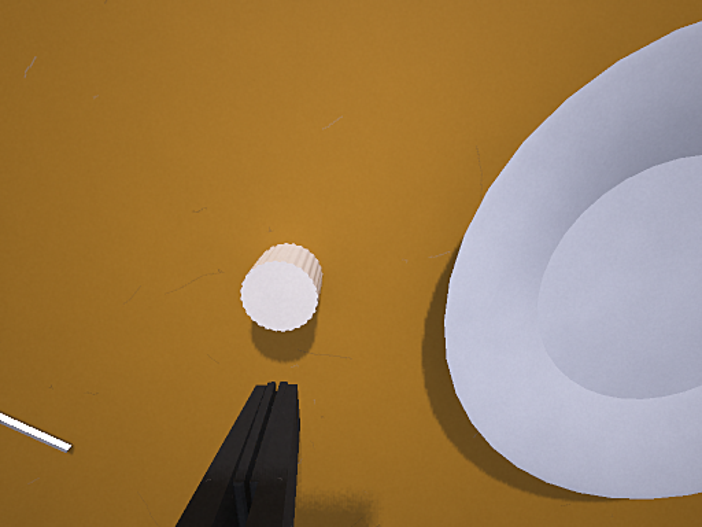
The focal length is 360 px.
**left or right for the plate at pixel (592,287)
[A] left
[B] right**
B

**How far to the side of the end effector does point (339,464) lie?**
right: 1.5 centimetres

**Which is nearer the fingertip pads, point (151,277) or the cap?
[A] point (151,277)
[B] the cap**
B

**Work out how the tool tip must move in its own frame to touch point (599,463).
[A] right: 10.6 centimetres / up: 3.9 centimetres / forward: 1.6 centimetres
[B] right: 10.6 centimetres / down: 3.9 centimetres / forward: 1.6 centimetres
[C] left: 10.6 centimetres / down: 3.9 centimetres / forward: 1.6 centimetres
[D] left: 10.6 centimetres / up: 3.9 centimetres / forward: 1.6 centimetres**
B

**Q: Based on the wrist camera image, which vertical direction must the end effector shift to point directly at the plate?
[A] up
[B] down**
A

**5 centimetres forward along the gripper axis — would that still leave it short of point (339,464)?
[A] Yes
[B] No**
B

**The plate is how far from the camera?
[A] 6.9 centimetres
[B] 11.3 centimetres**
B

